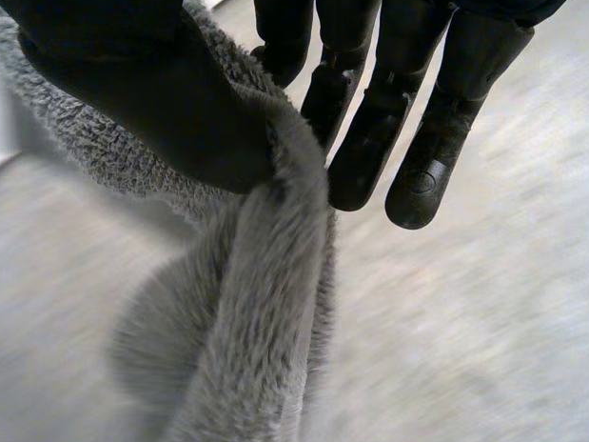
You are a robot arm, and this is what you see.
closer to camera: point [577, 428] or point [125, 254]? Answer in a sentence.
That would be point [577, 428].
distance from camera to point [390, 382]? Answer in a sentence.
The camera is 0.509 metres from point [390, 382].
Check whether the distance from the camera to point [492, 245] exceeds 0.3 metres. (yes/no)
Yes.
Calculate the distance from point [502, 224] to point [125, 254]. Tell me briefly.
Just about 0.614 metres.
